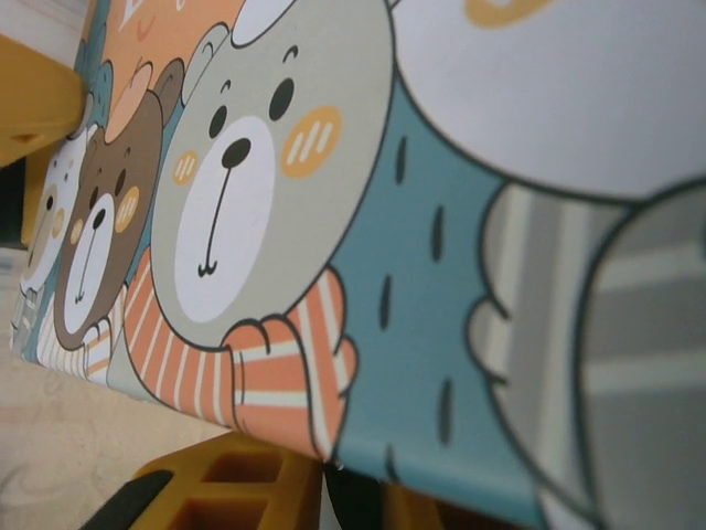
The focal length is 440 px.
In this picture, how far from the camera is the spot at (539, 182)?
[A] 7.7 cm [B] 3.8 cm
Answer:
[B]
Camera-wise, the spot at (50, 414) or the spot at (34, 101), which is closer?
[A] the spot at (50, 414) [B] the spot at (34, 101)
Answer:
[B]
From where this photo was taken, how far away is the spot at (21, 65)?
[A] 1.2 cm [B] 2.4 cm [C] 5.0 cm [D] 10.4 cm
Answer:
[D]
